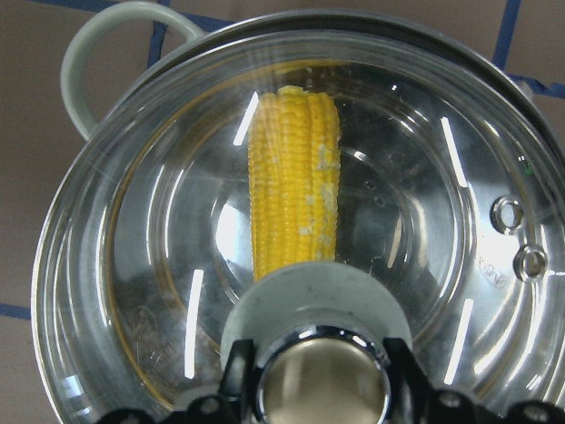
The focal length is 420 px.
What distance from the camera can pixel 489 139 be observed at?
19.2 cm

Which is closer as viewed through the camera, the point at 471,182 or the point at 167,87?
the point at 167,87

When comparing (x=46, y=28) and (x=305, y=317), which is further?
(x=46, y=28)

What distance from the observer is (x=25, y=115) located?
309 millimetres

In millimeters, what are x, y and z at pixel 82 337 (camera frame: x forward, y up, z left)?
(191, -57, 90)

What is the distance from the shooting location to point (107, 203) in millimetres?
190

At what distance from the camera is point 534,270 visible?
19.9cm

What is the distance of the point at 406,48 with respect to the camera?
168 mm

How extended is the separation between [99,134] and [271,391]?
11.9cm

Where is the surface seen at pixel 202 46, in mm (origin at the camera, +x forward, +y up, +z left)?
(167, 65, 32)

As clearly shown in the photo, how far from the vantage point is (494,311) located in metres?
0.22

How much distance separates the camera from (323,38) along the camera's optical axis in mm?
172

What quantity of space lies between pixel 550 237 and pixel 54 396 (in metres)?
0.23

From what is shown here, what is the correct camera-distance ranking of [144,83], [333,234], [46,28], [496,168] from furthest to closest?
1. [46,28]
2. [333,234]
3. [496,168]
4. [144,83]

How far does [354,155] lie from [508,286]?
110 mm

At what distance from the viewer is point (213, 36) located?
0.543 ft

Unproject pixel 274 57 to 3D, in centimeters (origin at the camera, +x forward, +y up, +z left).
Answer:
(18.1, 6.6, 0.3)

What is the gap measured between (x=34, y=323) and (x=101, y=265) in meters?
0.04

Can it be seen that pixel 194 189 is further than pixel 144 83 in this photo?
Yes

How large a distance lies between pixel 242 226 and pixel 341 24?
0.12m

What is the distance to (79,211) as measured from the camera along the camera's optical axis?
181mm

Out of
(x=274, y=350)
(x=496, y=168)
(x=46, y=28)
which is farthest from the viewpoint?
(x=46, y=28)

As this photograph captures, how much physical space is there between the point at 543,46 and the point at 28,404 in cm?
48.7
